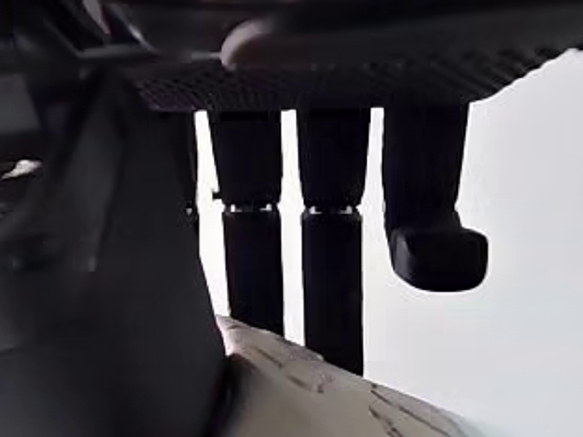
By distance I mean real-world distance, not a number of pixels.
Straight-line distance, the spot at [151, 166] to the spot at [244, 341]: 4.7 centimeters.
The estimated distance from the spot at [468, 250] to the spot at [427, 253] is 0.9 centimeters.
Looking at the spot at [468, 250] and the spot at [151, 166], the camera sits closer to the spot at [151, 166].
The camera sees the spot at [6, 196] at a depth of 5.0 centimeters.
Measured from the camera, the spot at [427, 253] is 13.2 centimeters away.
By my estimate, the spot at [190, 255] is 8.0 centimeters from the camera.
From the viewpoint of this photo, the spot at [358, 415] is 9.1 centimeters away.
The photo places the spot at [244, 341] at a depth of 10.2 centimeters.
